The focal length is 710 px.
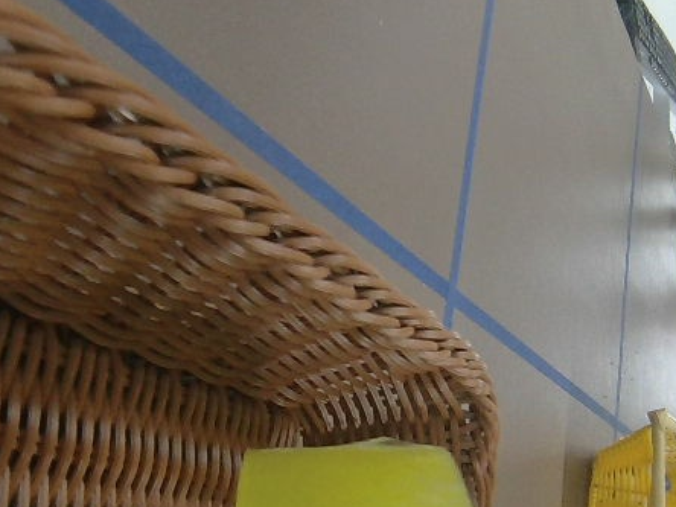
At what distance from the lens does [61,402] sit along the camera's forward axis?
0.177 metres

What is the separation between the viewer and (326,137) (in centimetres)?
30.0

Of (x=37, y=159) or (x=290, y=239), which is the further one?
(x=290, y=239)

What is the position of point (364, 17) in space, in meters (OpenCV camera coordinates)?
(0.012, -0.107, 0.328)

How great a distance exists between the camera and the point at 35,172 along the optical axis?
0.135 m

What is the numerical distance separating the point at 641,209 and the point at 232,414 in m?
0.698

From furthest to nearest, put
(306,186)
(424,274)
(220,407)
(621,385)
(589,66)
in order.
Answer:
(621,385) > (589,66) > (424,274) > (306,186) > (220,407)

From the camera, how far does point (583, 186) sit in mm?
621

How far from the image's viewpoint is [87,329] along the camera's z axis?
7.13 inches

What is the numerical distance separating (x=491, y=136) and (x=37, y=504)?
1.159 feet

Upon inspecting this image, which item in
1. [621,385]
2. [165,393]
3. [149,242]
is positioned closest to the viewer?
[149,242]

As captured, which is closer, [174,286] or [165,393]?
[174,286]

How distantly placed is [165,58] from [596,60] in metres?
0.535

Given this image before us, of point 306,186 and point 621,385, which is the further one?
point 621,385

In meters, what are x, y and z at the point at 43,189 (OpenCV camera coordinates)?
(-0.059, -0.013, 0.139)

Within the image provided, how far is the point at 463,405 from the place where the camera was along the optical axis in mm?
255

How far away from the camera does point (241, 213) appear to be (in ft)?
0.499

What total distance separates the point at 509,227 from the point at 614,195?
0.284 m

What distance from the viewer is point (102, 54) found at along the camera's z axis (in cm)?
20.5

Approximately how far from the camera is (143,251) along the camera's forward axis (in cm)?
16.3

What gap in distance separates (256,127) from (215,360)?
0.307 feet

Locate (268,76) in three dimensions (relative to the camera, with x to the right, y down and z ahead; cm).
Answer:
(-2.6, -6.7, 26.9)
